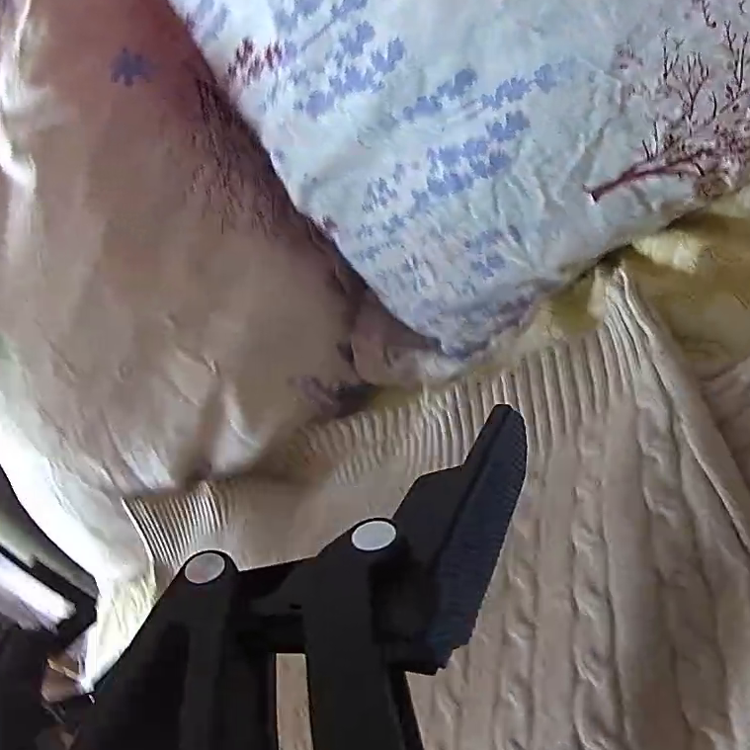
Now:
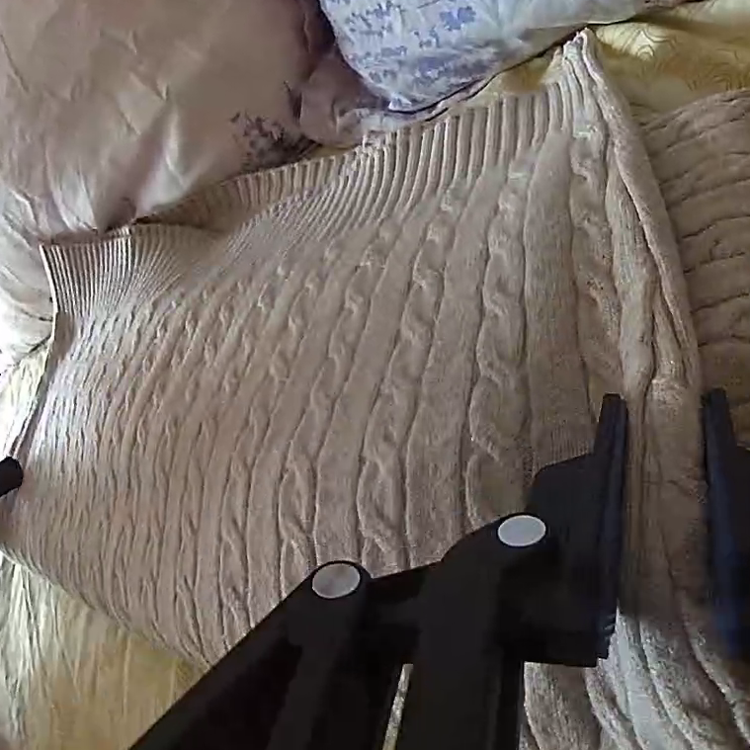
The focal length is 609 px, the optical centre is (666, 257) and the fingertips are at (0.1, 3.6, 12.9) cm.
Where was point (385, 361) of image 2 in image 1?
[498, 665]
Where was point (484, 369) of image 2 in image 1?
[582, 671]
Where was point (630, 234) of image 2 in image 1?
[715, 534]
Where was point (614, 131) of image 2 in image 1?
[677, 404]
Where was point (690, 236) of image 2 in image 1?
out of view
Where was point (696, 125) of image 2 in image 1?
out of view
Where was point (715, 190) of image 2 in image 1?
out of view
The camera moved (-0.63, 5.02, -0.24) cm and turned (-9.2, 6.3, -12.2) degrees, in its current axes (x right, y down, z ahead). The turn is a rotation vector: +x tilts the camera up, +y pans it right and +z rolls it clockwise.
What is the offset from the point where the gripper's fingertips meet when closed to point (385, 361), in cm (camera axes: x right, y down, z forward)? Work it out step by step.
Same point in image 1: (498, 665)
Lens distortion: too large to triangulate
Depth ≈ 14.9 cm
Right of the camera ≈ -7.5 cm
Down from the camera ≈ 2.8 cm
Offset = (right, down, depth) − fingertips = (-7.5, 2.8, 14.9) − (0.1, 3.6, 12.9) = (-7.6, -0.8, 2.0) cm
Would closing now pinch that exact spot? no
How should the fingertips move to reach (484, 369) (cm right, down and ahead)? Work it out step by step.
Same point in image 1: (582, 671)
Lens distortion: too large to triangulate
Depth ≈ 13.7 cm
Right of the camera ≈ -4.3 cm
Down from the camera ≈ 2.6 cm
Offset = (right, down, depth) − fingertips = (-4.3, 2.6, 13.7) − (0.1, 3.6, 12.9) = (-4.4, -1.0, 0.8) cm
Would closing now pinch that exact spot? maybe
